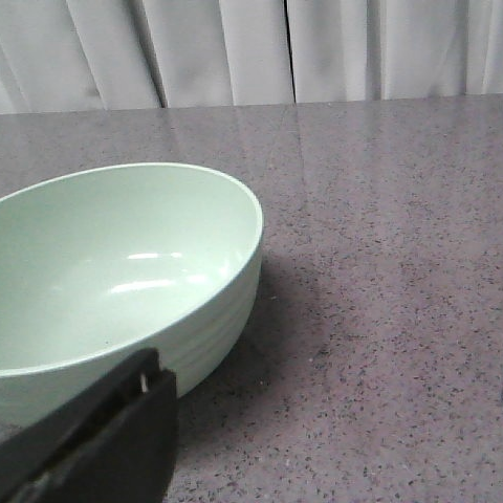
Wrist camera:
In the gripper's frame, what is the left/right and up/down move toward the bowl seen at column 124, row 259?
0.156 metres to the left, then 0.079 metres down.
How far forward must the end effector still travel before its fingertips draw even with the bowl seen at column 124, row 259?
0.258 metres.
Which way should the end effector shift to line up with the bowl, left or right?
Left.
